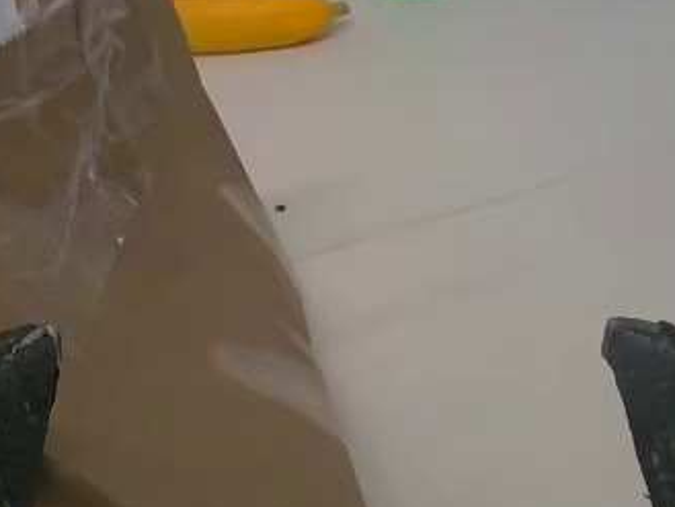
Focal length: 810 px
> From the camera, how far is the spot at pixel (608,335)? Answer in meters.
0.11
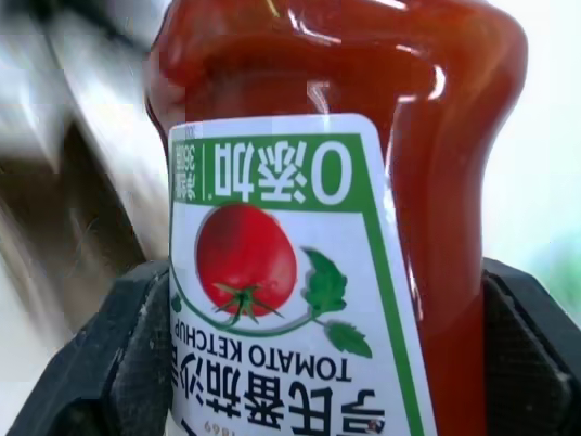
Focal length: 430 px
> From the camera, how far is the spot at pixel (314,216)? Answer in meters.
0.06
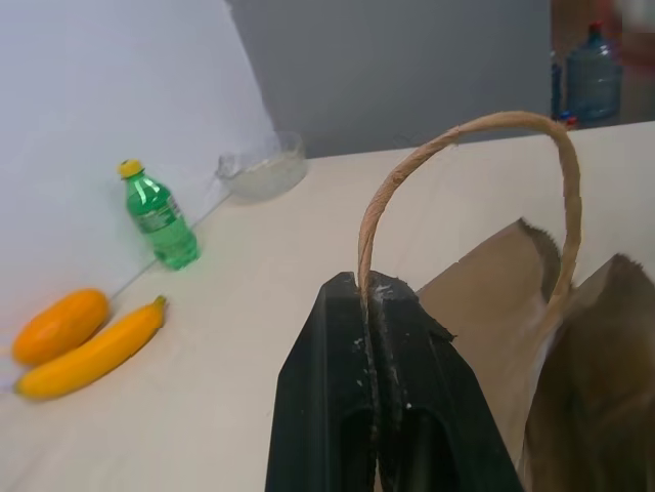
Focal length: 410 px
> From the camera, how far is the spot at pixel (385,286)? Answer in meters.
0.08
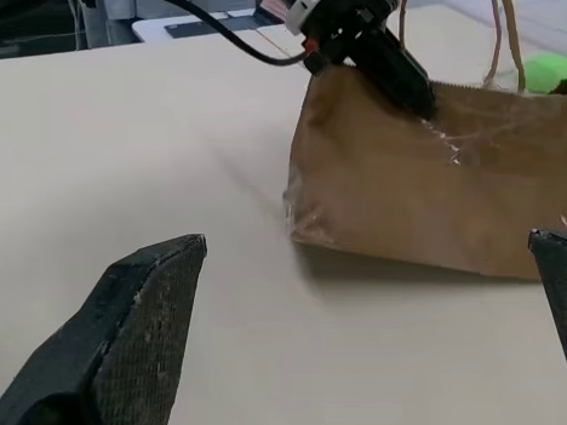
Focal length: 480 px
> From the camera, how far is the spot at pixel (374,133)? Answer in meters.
0.31
